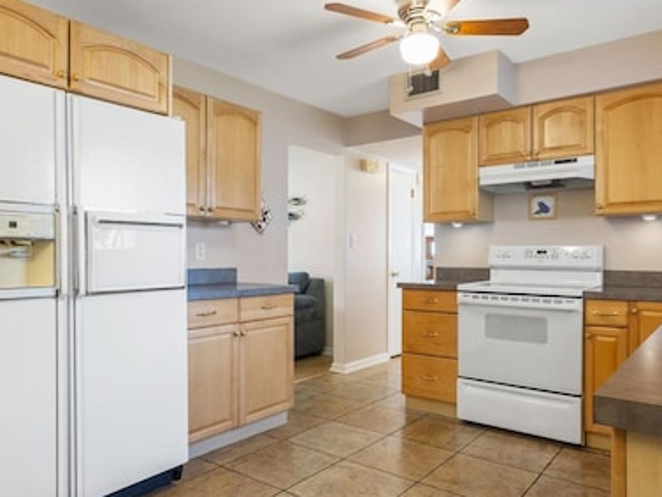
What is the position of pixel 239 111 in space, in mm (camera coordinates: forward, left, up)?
(3419, 593, 897)

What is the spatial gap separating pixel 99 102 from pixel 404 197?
407 centimetres

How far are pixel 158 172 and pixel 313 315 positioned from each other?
133 inches

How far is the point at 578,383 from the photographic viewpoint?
284 cm

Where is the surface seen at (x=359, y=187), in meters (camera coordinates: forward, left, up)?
(5.06, -0.29, 0.60)

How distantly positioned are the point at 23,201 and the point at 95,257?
34cm

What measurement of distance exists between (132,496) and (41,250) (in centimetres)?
119

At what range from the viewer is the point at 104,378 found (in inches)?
86.4

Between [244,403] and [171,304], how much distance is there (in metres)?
0.88

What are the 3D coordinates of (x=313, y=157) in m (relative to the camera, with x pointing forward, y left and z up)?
(5.57, 0.18, 0.98)

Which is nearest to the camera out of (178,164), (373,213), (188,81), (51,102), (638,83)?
(51,102)

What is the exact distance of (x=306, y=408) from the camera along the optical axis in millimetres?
3715

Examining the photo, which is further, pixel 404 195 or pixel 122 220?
pixel 404 195

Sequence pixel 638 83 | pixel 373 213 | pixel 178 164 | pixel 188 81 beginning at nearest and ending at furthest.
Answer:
pixel 178 164 → pixel 638 83 → pixel 188 81 → pixel 373 213

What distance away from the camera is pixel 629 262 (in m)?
3.29

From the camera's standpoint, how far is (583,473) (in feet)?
8.19

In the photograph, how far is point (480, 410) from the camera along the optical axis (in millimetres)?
3204

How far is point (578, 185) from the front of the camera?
3.40 m

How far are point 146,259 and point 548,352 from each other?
230 cm

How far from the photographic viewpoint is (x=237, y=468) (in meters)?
2.67

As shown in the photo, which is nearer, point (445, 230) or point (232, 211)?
point (232, 211)

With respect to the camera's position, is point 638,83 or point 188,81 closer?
point 638,83

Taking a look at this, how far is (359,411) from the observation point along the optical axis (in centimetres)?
360
